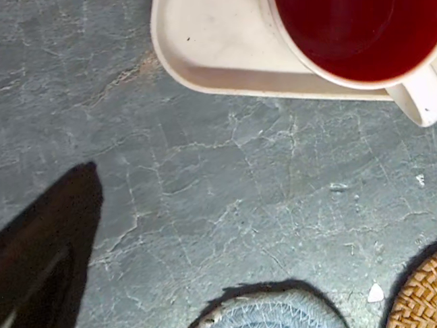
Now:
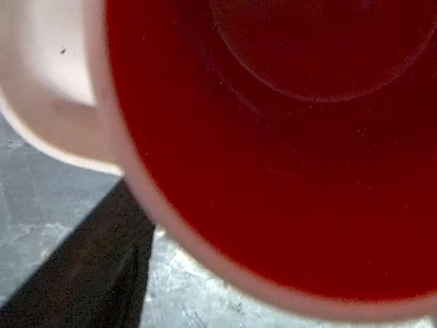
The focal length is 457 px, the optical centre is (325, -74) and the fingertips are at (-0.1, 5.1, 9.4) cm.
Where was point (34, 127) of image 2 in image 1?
[188, 80]
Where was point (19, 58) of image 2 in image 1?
[169, 46]
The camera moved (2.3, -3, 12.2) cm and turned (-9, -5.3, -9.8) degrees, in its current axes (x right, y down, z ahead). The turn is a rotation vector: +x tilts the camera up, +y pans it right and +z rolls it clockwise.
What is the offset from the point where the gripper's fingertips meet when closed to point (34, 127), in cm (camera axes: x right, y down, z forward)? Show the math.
In image 1: (188, 80)
Lens distortion: small
Corrected for the turn = (188, 80) rotated by (9, 5.3, 9.8) degrees = (220, -19)
Disparity in x = 220 − 34 = 186 px
Pixels from centre = 220 − 325 = -105 px
Depth = (focal length × move right − pixels from centre × move ahead) / disparity = (457 × 2.3 − (-105) × 12.2) / 186 = (1051.1 − (-1281)) / 186 = 2332.1 / 186 = 12.5 cm
Right of the camera ≈ -8.0 cm
Down from the camera ≈ 5.2 cm
From the fingertips = (right, down, depth) − fingertips = (-8.0, 5.2, 12.5) − (-0.1, 5.1, 9.4) = (-7.9, 0.1, 3.1) cm
Between the fingers? no
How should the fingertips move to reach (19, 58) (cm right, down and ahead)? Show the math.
In image 1: (169, 46)
Lens distortion: small
Corrected for the turn = (169, 46) rotated by (9, 5.3, 9.8) degrees = (207, -53)
Disparity in x = 207 − 19 = 188 px
Pixels from centre = 207 − 325 = -118 px
Depth = (focal length × move right − pixels from centre × move ahead) / disparity = (457 × 2.3 − (-118) × 12.2) / 188 = (1051.1 − (-1439.6)) / 188 = 2490.7 / 188 = 13.2 cm
Right of the camera ≈ -8.9 cm
Down from the camera ≈ 3.6 cm
From the fingertips = (right, down, depth) − fingertips = (-8.9, 3.6, 13.2) − (-0.1, 5.1, 9.4) = (-8.8, -1.5, 3.8) cm
Between the fingers? no
